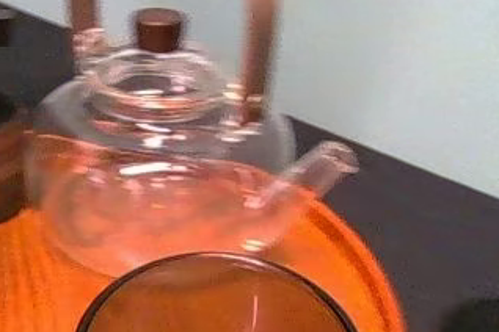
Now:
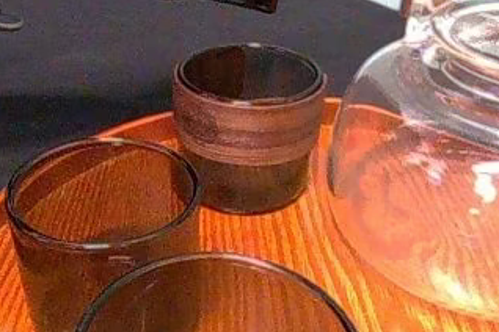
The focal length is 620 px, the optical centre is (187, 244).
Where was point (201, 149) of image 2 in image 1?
out of view
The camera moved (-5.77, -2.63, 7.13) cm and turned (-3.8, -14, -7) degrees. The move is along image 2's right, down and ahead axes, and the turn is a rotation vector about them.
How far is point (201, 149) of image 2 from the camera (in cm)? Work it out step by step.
Match in image 1: out of view, so can't triangulate
Depth ≈ 28.4 cm
